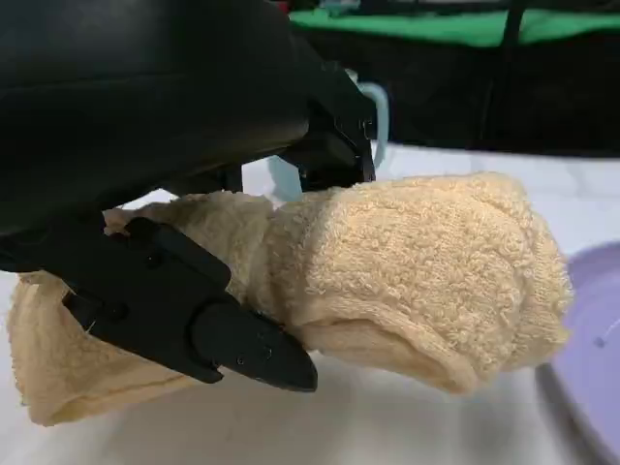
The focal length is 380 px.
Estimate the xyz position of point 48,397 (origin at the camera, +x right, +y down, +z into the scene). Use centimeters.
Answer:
(-7.0, 4.3, 9.9)

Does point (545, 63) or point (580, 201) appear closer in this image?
point (580, 201)

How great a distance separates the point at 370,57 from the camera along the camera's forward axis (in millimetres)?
841

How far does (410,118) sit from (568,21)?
1.045 feet

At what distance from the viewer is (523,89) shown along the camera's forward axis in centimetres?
67.9

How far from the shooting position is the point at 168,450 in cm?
14.8

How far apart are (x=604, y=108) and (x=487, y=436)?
68.8 cm

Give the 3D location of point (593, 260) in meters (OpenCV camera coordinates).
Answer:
(0.157, 0.015, 0.213)

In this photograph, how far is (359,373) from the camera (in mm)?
173

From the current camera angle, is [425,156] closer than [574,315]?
No

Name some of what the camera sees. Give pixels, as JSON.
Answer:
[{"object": "towel", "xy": [418, 271]}]

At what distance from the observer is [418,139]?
2.782 ft

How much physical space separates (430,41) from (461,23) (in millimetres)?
87

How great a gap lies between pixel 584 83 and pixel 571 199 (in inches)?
17.71

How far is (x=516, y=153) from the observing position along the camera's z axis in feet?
2.391

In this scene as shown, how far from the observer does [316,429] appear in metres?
0.152

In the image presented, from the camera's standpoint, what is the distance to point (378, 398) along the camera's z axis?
162 mm
